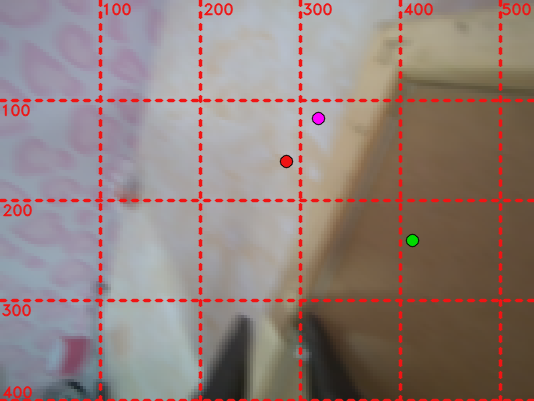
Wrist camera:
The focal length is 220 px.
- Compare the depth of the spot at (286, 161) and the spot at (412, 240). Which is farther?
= spot at (286, 161)
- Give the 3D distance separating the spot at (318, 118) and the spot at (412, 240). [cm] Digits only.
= 7.4
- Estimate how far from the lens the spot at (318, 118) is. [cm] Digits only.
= 11.9
